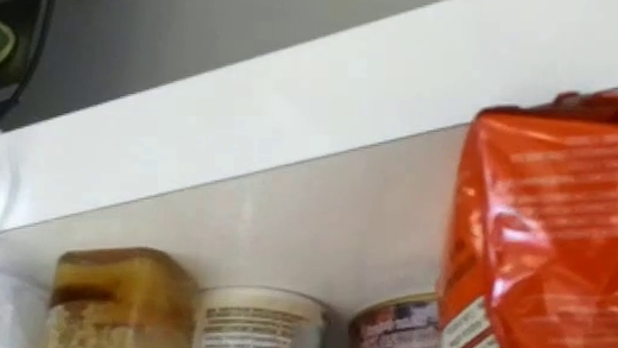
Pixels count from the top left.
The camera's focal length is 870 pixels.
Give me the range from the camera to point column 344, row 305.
Around 0.331 m
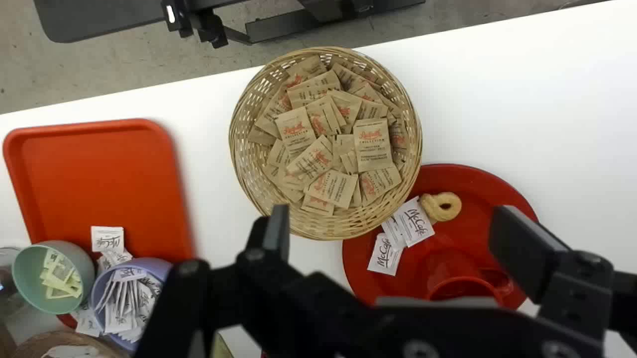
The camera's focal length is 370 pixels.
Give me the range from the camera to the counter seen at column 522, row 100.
Around 0.451 m
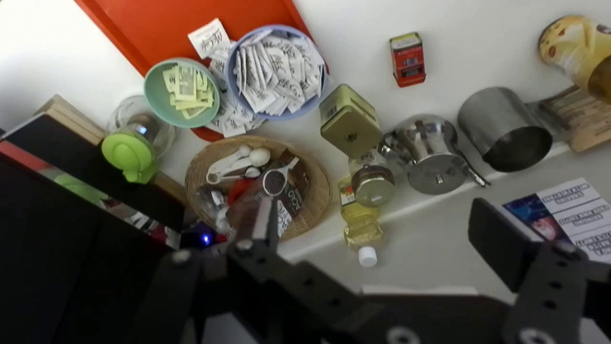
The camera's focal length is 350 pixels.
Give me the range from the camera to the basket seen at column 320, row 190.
Around 0.726 m
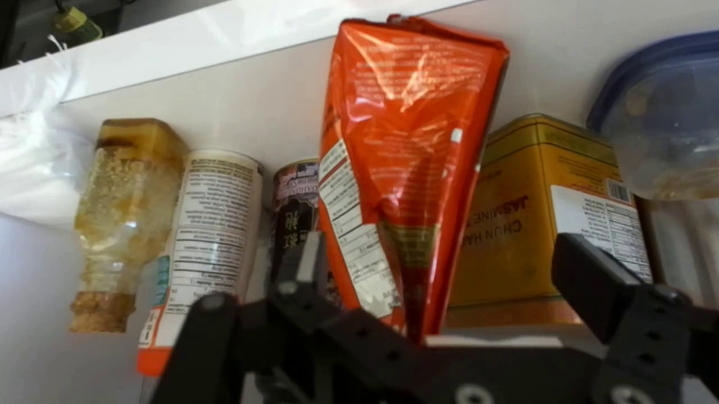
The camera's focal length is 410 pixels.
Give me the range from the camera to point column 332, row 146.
Around 0.167 m
